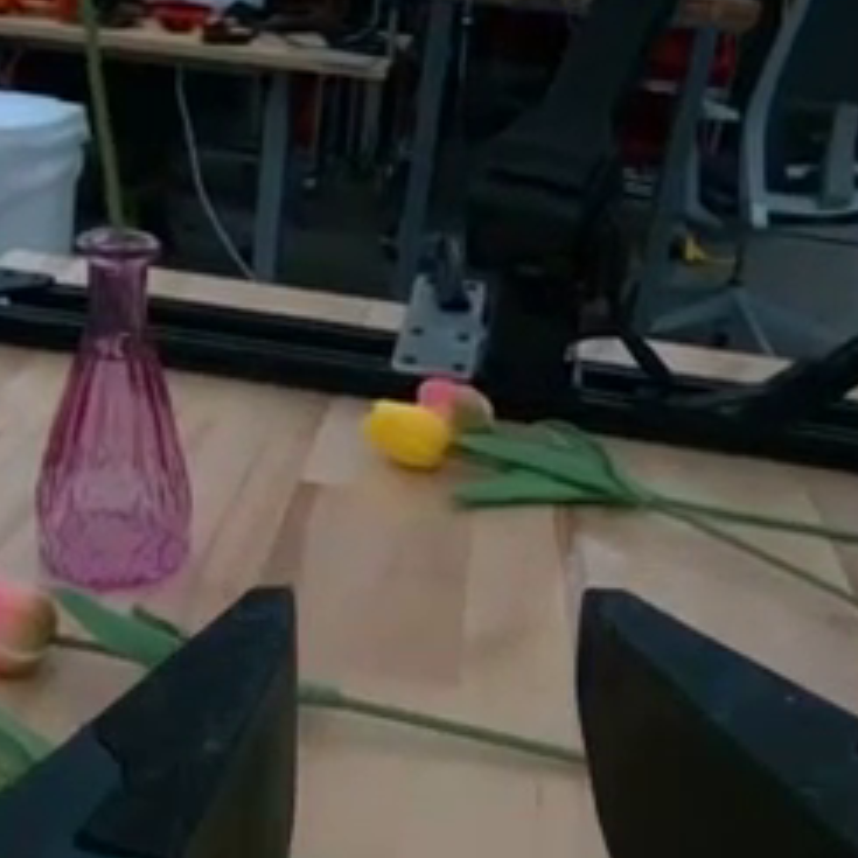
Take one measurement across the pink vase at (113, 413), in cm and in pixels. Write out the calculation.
Real span ≈ 15.2 cm
Edges: (113, 229), (113, 586)
Apparent span = 586 - 229 = 357 px
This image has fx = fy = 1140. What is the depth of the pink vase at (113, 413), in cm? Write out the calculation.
Depth = focal length * real span / apparent span = 1140 * 15.2 / 357 = 48.5 cm
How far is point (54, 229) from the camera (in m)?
2.56
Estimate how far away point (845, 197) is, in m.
2.98
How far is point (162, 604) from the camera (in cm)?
48.4
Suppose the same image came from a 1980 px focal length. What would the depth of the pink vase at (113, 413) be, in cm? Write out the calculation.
Depth = focal length * real span / apparent span = 1980 * 15.2 / 357 = 84.3 cm
